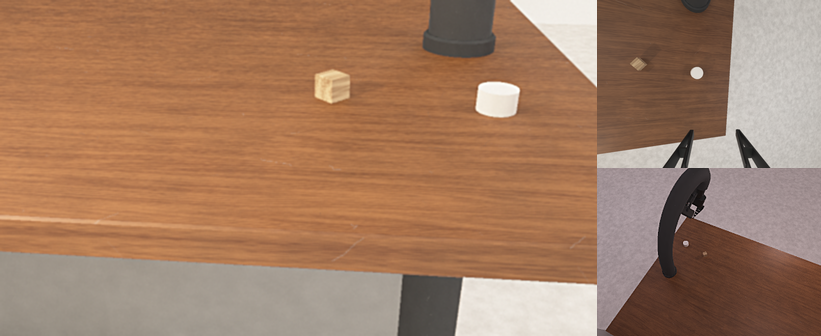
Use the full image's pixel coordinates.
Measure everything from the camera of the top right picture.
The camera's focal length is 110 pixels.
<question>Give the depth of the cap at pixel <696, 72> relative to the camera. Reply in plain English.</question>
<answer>The cap at pixel <696, 72> sits about 33.1 cm away.</answer>
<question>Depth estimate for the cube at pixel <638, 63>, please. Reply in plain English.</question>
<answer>It's about 28.2 cm away.</answer>
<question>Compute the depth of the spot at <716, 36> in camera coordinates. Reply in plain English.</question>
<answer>35.4 cm or so.</answer>
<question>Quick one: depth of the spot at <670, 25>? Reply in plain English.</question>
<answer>The camera is 31.3 cm from the spot at <670, 25>.</answer>
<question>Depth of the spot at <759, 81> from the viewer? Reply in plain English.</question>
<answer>Looks like 156.5 cm.</answer>
